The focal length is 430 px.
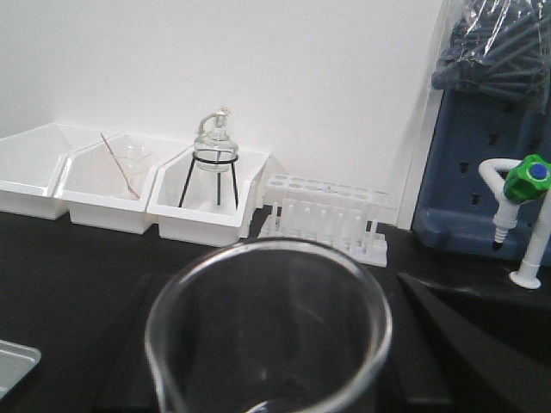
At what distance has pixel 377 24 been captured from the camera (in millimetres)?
748

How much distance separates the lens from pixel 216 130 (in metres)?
0.737

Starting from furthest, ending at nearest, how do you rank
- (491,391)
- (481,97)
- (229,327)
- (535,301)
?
1. (481,97)
2. (535,301)
3. (229,327)
4. (491,391)

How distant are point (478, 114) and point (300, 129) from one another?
1.034 ft

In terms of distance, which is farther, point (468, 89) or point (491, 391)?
point (468, 89)

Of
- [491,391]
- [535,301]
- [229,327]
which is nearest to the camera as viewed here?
[491,391]

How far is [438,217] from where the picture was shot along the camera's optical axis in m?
0.790

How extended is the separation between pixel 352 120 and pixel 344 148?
5.6 cm

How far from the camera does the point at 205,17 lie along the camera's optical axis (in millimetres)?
792

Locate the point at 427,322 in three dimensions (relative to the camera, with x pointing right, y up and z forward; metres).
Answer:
(0.033, -0.028, 0.093)

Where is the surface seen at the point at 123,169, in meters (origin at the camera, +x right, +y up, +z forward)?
(-0.297, 0.045, 0.835)

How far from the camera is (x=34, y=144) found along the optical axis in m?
0.853

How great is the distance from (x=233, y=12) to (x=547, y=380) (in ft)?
2.646

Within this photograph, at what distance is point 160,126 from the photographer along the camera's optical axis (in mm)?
885

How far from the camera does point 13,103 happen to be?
3.032 ft

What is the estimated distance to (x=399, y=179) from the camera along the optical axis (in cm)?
83.8

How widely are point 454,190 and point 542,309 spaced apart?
0.246 metres

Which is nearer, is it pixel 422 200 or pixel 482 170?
pixel 482 170

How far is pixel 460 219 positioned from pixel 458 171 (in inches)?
3.51

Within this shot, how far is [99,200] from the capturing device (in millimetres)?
697

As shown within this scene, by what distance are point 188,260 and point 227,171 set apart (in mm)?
198

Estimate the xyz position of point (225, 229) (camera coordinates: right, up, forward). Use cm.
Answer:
(-8.2, -6.0, 68.9)

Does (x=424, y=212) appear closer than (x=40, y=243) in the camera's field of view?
No
